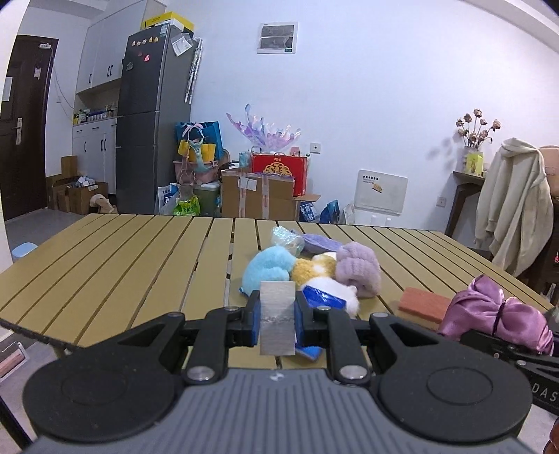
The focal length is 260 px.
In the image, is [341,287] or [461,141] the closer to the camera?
[341,287]

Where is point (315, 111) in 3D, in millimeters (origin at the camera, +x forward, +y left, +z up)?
(2039, -319, 1039)

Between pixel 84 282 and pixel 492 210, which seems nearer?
pixel 84 282

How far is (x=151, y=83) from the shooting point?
68.31 inches

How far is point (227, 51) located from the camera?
2.02 meters

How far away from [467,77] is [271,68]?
1833mm

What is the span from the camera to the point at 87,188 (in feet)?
7.17

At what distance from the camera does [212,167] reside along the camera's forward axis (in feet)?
6.96

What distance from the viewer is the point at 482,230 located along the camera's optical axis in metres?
1.04

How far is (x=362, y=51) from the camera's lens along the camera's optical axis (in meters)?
1.77

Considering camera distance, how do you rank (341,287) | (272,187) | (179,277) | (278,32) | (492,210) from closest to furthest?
(341,287)
(179,277)
(492,210)
(272,187)
(278,32)

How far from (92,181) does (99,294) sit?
2864 millimetres

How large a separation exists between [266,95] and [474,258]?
6.859 ft

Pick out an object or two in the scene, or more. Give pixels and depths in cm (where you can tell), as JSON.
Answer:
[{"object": "slatted table", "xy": [140, 265], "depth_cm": 41.8}, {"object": "crumpled clear wrapper", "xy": [287, 238]}, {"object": "coat", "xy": [514, 210]}, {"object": "blue tissue packet", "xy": [323, 297], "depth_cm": 28.4}, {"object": "grey fridge", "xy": [154, 122], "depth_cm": 184.0}]

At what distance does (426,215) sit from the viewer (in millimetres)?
2044

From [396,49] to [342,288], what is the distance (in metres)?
2.36

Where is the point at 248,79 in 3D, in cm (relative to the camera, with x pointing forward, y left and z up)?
(207.6, 27.2, 139.8)

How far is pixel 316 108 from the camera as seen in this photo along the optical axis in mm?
2029
